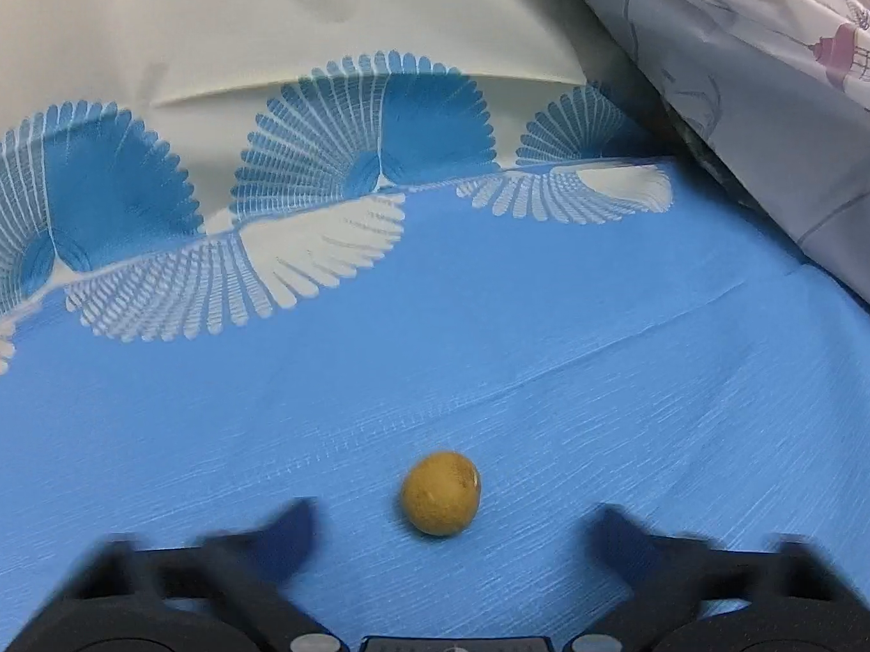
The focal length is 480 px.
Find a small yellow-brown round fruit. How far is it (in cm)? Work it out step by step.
Location: (442, 485)
Endpoints: (418, 529), (466, 457)
Apparent size = sqrt((466 - 418)^2 + (529 - 457)^2) = 87 px
Actual size ≈ 2.6 cm
Depth = focal length * actual size / apparent size = 480 * 2.6 / 87 = 14.3 cm
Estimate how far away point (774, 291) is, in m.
0.272
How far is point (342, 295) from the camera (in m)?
0.253
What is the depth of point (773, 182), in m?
0.350
